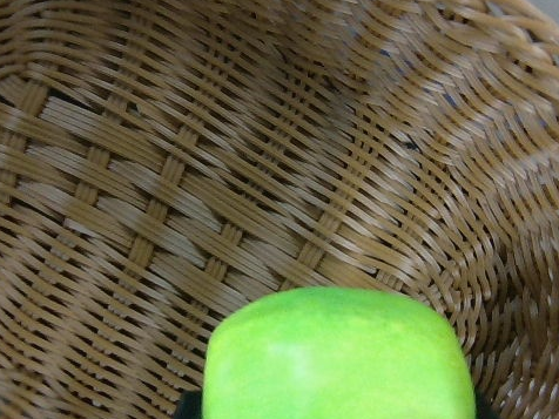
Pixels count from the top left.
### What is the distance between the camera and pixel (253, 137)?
Its depth is about 8.8 inches.

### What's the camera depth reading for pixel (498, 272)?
8.7 inches, roughly.

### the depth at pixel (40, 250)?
Maybe 8.9 inches.

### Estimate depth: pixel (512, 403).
8.4 inches from the camera.

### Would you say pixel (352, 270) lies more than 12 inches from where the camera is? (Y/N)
N.

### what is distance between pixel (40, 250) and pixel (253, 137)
My estimate is 3.9 inches.

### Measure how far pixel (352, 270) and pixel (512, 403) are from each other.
Around 3.2 inches.

